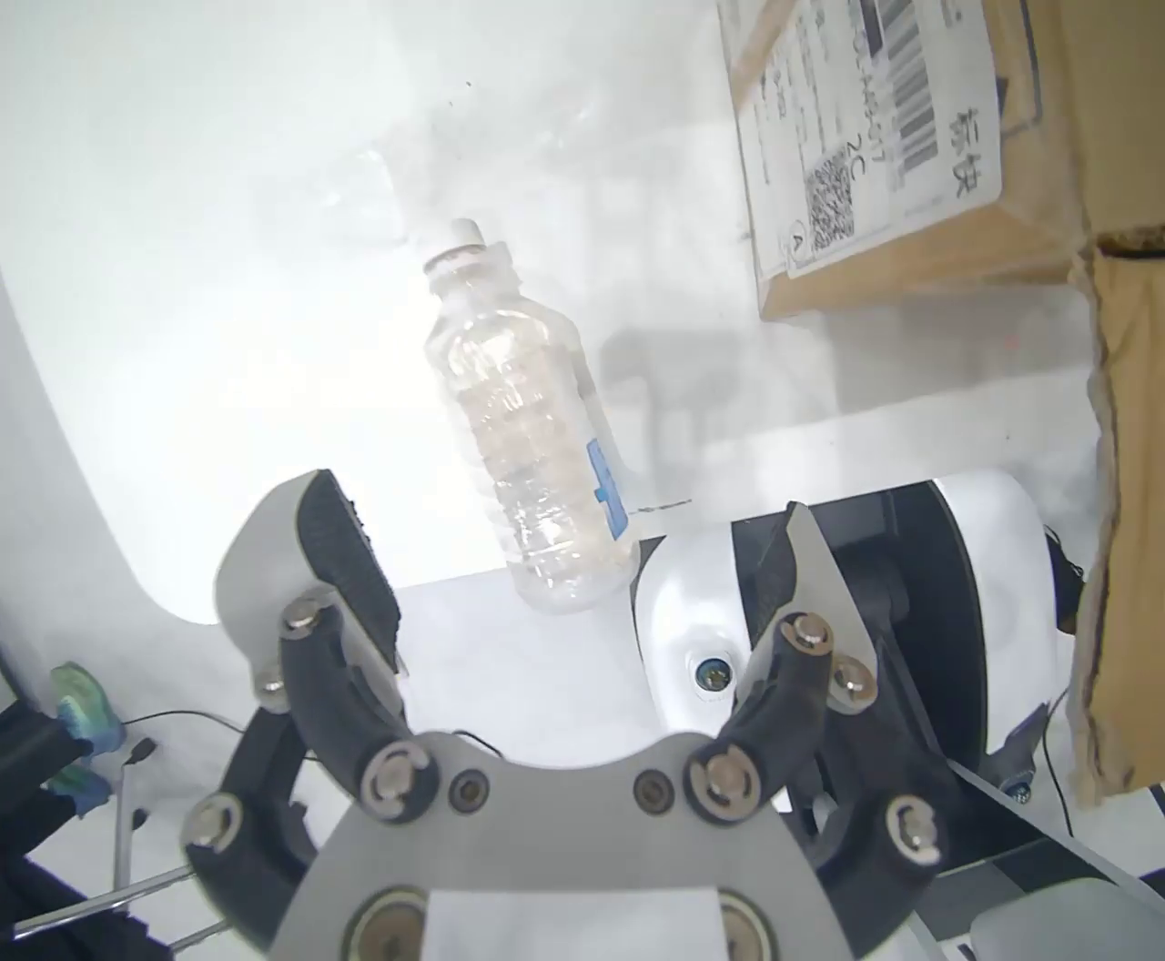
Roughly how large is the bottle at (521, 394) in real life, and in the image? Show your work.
Physical span ≈ 17.7 cm
Edge pixels: (454, 220), (600, 598)
Span in pixels = √((600 - 454)² + (598 - 220)²) = 405 px
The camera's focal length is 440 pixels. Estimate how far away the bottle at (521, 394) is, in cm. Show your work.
Distance = focal length · physical span / span in pixels = 440 · 17.7 / 405 = 19.2 cm
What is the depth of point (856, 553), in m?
0.647
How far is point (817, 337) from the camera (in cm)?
22.0
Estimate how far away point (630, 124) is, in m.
0.197
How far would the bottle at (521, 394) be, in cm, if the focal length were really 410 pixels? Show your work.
Distance = focal length · physical span / span in pixels = 410 · 17.7 / 405 = 17.9 cm
